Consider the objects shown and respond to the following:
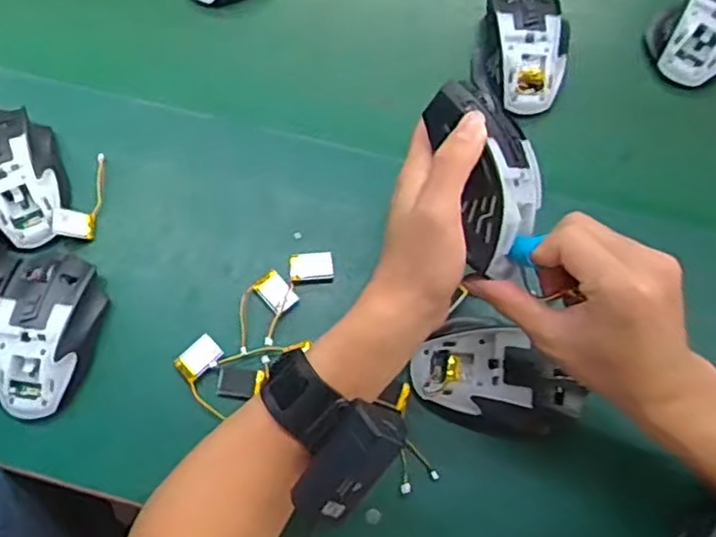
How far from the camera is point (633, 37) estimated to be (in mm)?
618

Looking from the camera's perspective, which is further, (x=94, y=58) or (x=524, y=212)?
(x=94, y=58)

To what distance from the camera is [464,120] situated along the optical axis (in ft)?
1.204

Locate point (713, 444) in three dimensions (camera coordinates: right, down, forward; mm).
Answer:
(193, 96, 380)

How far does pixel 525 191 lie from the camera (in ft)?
1.284

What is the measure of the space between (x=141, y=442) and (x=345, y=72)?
34.5cm

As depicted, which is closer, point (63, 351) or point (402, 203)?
point (402, 203)

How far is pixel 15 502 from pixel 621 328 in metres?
0.407

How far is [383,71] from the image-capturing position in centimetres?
57.8

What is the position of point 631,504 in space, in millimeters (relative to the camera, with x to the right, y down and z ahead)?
(190, 165, 482)

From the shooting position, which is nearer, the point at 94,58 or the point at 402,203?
the point at 402,203

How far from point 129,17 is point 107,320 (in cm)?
28.3

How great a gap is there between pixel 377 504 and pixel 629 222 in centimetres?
32.4

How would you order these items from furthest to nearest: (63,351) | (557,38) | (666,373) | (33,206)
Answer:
(557,38), (33,206), (63,351), (666,373)

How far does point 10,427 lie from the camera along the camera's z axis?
46.2 centimetres

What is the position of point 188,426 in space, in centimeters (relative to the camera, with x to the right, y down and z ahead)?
(-11.8, 11.0, 46.1)

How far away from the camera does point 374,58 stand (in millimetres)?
581

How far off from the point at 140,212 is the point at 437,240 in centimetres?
27.8

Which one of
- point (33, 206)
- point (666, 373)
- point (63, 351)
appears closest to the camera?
point (666, 373)

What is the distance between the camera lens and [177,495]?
39.3cm

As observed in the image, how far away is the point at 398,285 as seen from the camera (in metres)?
0.371

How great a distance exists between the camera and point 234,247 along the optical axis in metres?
0.522

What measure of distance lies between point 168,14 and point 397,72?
0.696 ft
